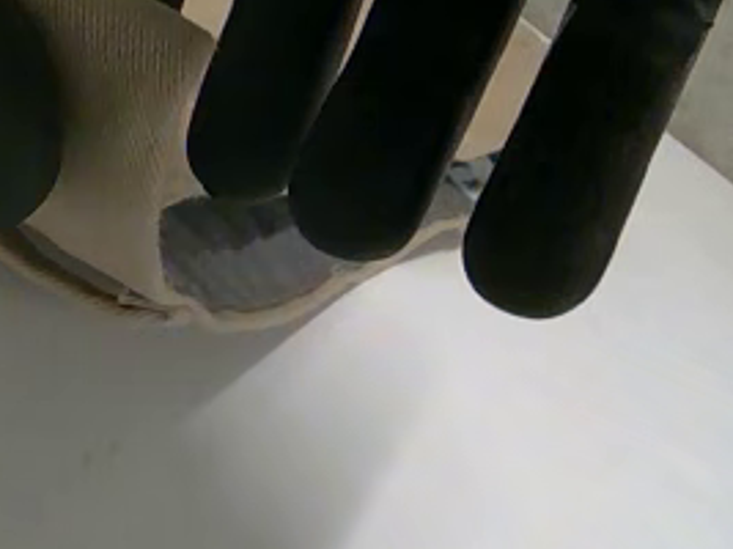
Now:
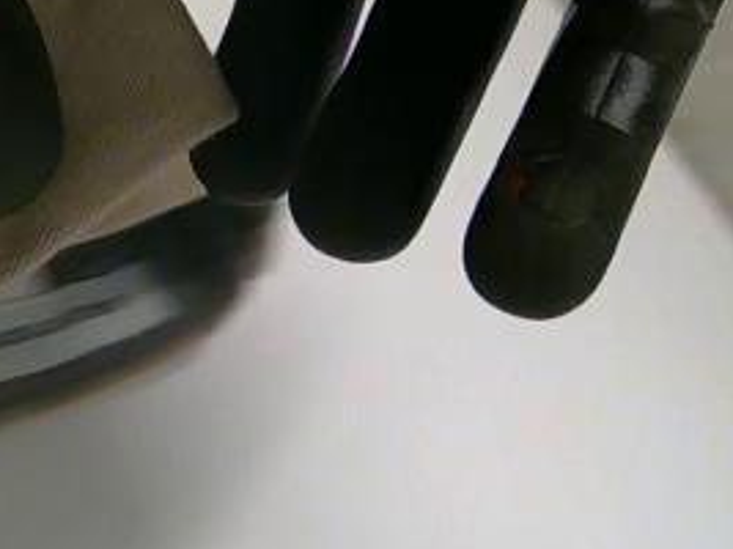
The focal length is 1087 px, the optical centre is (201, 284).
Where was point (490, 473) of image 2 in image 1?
[645, 434]
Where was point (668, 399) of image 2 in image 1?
out of view
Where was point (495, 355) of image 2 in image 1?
[602, 323]
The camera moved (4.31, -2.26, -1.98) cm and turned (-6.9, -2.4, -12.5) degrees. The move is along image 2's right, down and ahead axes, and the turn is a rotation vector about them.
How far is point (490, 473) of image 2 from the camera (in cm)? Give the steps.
In image 1: (645, 434)
Lens distortion: small
Without the rotation = (645, 434) rotated by (6.9, 2.4, 12.5) degrees = (663, 402)
Disparity in x = 663 - 490 = 173 px
Pixels from centre = 663 - 201 = 462 px
Depth = (focal length * move right - pixels from centre * move ahead) / disparity = (1087 * 4.31 - 462 * (-1.98)) / 173 = (4684.97 - (-914.76)) / 173 = 5599.73 / 173 = 32.4 cm
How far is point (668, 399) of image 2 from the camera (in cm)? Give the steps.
In image 1: out of view, so can't triangulate
Depth by eye ~ 42.8 cm
